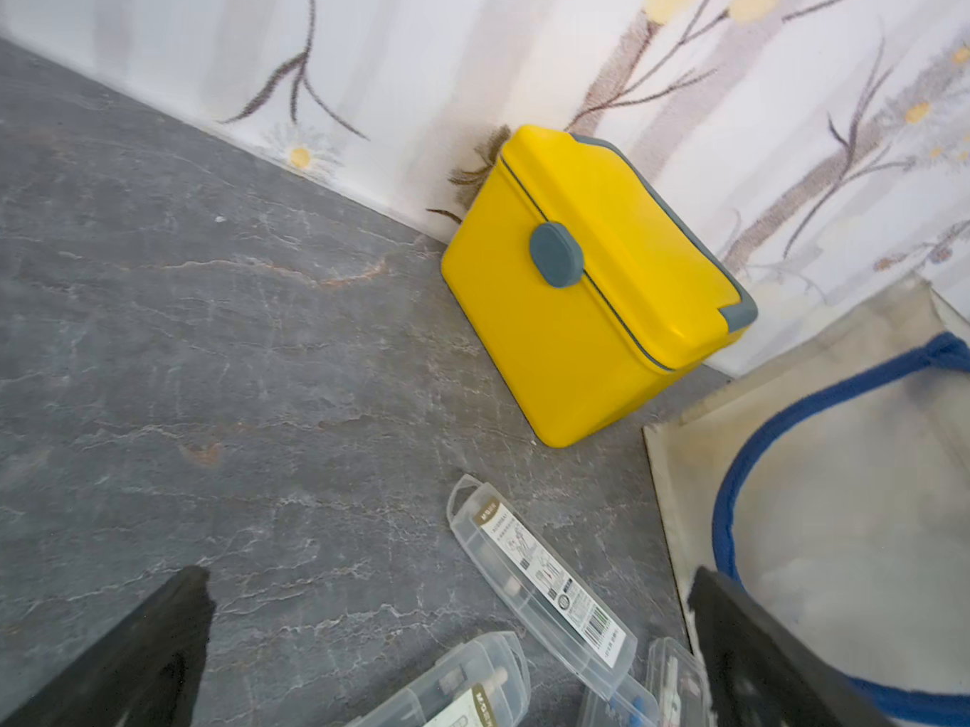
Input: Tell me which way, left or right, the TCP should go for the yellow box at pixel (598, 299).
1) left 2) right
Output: 2
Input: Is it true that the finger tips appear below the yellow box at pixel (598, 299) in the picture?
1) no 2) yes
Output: 2
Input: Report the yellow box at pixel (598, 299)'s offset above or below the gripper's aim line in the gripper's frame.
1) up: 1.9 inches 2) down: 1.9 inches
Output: 2
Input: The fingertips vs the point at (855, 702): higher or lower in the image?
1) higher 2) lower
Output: 1
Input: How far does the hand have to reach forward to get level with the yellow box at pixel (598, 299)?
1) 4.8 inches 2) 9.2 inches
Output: 2
